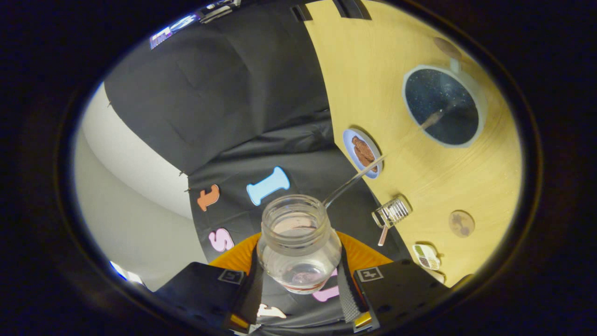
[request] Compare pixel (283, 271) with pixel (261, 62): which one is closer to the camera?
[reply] Pixel (283, 271)
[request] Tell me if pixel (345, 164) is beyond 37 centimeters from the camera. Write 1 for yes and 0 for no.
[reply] 1
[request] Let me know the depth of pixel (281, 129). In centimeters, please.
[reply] Roughly 104.2 centimeters
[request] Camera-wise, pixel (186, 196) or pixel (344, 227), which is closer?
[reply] Pixel (344, 227)
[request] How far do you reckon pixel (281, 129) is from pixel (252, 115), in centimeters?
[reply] Roughly 24.5 centimeters
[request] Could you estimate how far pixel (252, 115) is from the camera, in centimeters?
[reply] Roughly 91.5 centimeters
